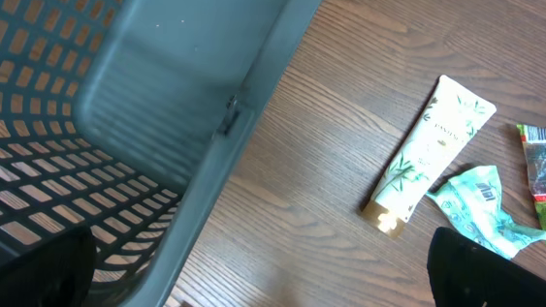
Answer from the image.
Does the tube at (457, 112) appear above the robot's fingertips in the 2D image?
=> yes
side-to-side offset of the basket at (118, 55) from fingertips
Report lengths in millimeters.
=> 206 left
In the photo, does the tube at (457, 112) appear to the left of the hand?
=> no
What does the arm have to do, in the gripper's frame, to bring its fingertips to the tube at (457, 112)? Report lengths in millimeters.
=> 249 right, 76 down and 292 forward
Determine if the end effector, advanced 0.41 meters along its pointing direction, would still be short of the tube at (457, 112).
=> no
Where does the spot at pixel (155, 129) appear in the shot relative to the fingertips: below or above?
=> above
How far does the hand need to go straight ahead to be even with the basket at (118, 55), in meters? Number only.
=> 0.396
